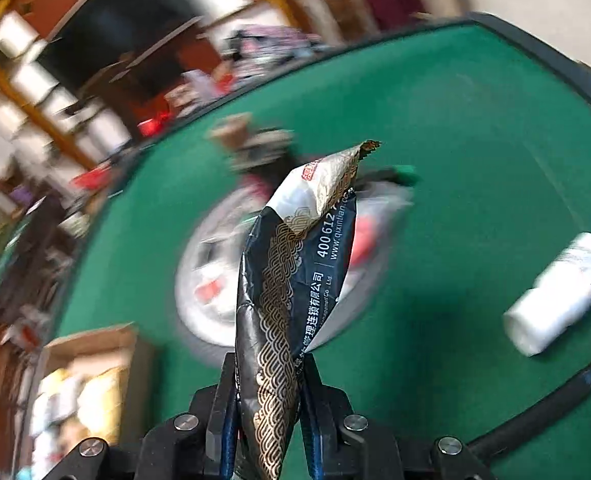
1. Which is the more distant of the green counter located at <474, 158> and the surface at <239, 241>?
The surface at <239, 241>.
2. What's the distance to the surface at <14, 379> from the camera position, in metres?
1.200 metres.
